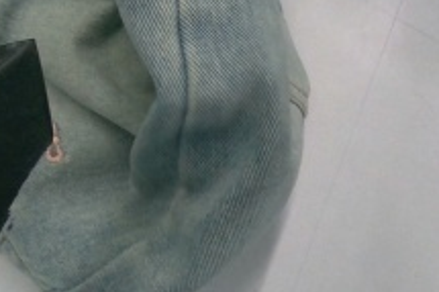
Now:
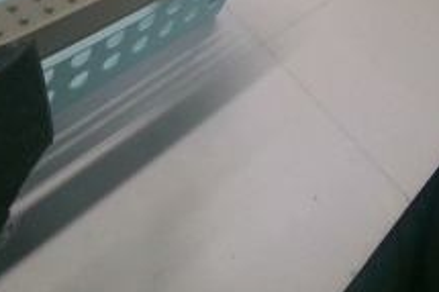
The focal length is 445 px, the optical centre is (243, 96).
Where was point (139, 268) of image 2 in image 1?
out of view
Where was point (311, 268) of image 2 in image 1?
out of view
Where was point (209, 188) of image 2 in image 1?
out of view
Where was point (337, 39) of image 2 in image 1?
out of view
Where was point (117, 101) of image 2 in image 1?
out of view
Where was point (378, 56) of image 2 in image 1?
out of view
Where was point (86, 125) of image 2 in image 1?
out of view
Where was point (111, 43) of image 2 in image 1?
out of view
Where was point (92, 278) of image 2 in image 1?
out of view
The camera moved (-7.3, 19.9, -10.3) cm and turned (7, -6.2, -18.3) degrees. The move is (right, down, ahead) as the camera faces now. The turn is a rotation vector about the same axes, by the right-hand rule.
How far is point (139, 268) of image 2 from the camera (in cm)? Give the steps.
Same point in image 1: out of view, so can't triangulate
Depth ≈ 15.9 cm
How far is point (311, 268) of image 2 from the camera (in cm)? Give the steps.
Same point in image 1: out of view, so can't triangulate
Depth ≈ 18.0 cm
